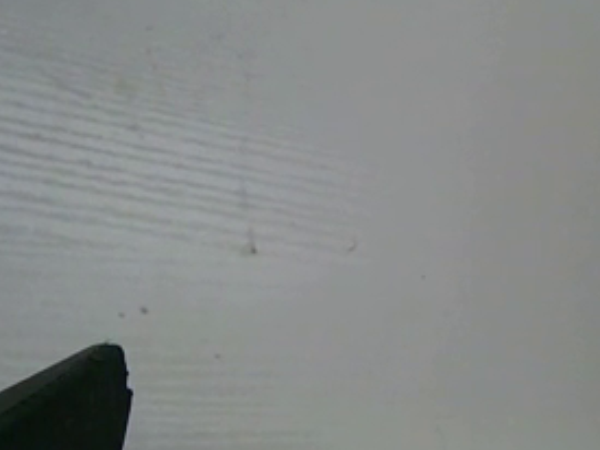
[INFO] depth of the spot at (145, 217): 28.2 centimeters
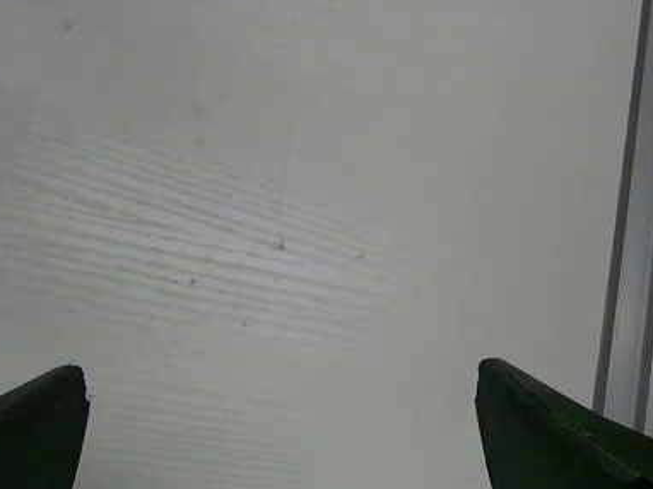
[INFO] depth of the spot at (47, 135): 26.3 centimeters
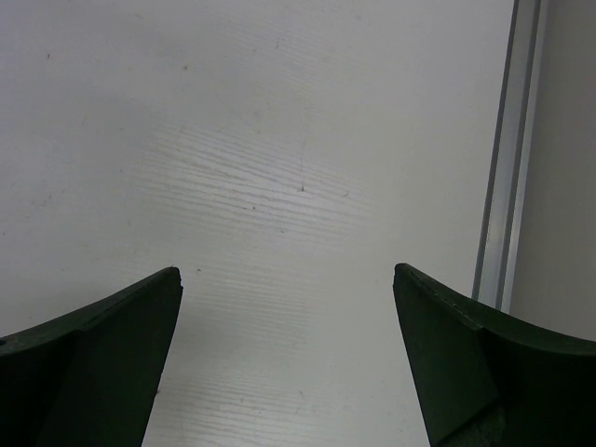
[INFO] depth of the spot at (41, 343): 7.5 centimeters
